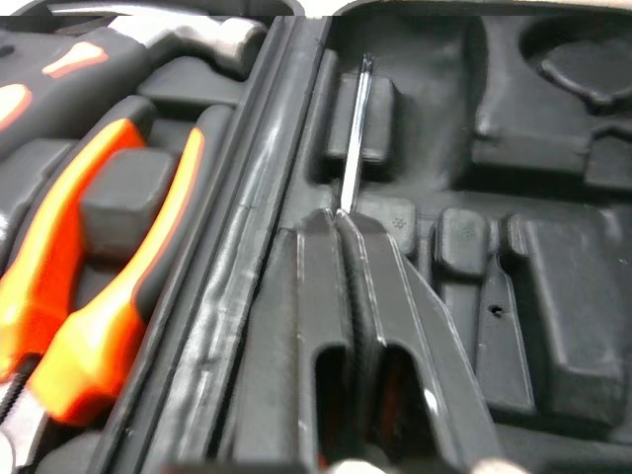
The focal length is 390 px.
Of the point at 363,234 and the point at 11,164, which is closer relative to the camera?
the point at 363,234

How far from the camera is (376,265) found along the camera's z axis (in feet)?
0.222

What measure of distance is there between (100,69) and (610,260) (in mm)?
180

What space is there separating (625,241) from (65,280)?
155 millimetres

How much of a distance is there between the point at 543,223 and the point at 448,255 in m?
0.027

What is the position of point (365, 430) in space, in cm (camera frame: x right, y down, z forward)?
(0.8, 3.1, 6.2)

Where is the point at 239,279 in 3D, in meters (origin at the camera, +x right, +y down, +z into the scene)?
(-0.018, 0.010, 0.089)

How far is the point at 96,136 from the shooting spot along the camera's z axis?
0.122 meters

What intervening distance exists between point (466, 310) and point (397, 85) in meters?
0.098

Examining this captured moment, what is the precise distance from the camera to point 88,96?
0.449 feet

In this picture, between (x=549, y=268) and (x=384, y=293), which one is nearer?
(x=384, y=293)

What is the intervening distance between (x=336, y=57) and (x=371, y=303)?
0.371 feet

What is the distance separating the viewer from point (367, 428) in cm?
6.2

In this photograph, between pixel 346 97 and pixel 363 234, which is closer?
pixel 363 234

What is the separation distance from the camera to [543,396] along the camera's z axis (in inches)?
3.23

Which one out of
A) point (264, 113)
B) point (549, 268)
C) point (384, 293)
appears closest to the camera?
point (384, 293)

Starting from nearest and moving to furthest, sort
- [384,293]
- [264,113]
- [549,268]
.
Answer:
[384,293] < [549,268] < [264,113]

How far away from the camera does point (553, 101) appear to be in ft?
0.406

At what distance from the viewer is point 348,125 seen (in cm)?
12.6

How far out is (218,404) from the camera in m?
0.074

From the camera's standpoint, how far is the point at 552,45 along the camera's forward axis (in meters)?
0.147

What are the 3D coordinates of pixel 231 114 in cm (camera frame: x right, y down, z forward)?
(-2.8, -4.0, 12.7)

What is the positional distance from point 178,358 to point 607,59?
0.172m
